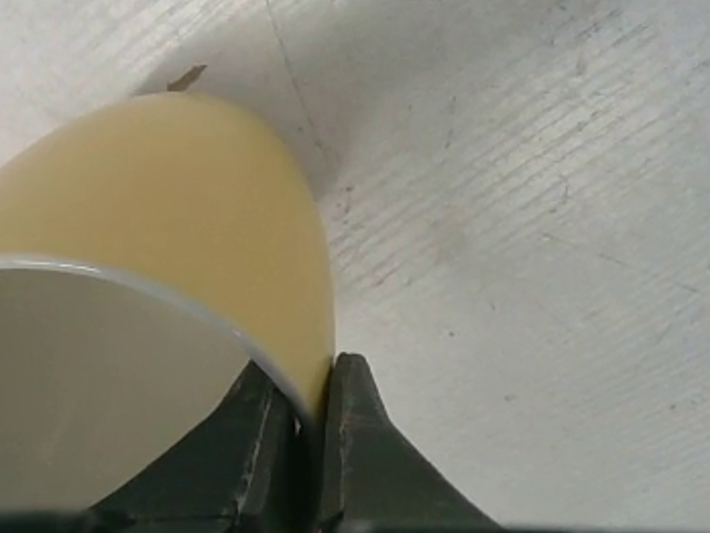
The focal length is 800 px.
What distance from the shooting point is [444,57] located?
0.20 m

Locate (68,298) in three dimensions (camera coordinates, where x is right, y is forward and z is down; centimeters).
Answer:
(-6.3, 17.3, 0.7)

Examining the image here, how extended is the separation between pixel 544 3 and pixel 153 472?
15.0 centimetres

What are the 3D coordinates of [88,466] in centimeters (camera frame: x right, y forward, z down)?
(-5.5, 16.2, 4.1)

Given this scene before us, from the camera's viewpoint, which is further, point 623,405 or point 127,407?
point 623,405

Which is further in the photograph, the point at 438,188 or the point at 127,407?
the point at 438,188

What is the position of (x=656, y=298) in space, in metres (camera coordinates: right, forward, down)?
(0.084, 0.224, 0.009)

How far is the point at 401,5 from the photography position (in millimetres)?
195

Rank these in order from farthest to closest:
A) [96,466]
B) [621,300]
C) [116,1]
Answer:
1. [621,300]
2. [116,1]
3. [96,466]

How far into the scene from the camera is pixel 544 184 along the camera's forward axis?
21.2cm

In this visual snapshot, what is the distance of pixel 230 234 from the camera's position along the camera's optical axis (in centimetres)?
12.5

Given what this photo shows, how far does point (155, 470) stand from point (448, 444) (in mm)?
176

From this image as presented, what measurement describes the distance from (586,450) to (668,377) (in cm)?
3.5

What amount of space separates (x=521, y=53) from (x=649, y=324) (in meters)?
0.09

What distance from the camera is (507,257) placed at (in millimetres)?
223

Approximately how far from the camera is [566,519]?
264mm

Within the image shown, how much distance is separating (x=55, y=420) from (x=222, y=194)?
0.216 ft

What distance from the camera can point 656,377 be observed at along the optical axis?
0.774ft

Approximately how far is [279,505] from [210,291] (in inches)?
1.28

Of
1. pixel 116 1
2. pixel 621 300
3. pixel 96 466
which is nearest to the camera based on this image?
pixel 96 466

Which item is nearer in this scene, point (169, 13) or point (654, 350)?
point (169, 13)

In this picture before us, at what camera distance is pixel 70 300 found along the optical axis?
17.4 centimetres

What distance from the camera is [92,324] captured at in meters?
0.18
